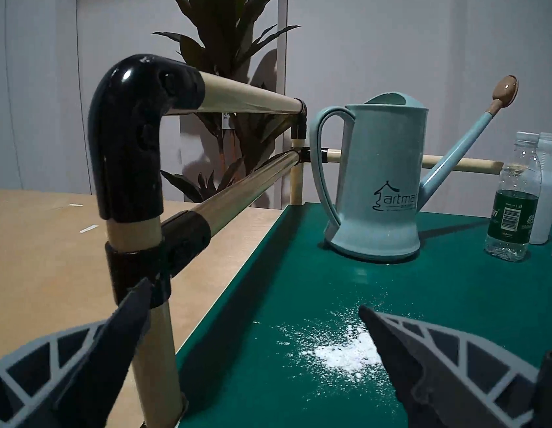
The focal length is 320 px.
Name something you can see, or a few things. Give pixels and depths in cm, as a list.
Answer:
- corner post (160, 358): 17.7 cm

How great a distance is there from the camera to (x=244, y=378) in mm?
232

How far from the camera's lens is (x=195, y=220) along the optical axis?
213mm

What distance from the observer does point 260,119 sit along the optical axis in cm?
145.2

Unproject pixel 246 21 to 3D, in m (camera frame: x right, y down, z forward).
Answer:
(-0.114, -0.764, 1.226)

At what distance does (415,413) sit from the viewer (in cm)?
8.1

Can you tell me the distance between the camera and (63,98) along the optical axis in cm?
176.4

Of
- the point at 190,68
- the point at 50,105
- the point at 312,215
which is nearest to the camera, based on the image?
the point at 190,68

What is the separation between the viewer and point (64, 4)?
163.8 cm

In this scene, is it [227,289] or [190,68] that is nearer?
[190,68]

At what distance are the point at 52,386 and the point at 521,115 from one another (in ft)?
5.636

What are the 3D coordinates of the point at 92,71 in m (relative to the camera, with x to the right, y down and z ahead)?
(-1.123, -0.887, 1.832)

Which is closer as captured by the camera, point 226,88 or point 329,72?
point 226,88

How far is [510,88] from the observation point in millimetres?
504

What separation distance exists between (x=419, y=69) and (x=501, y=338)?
59.97 inches

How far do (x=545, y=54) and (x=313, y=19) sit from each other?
1.072 meters

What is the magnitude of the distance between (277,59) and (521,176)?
1.263 meters

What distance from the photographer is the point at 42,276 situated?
16.52 inches
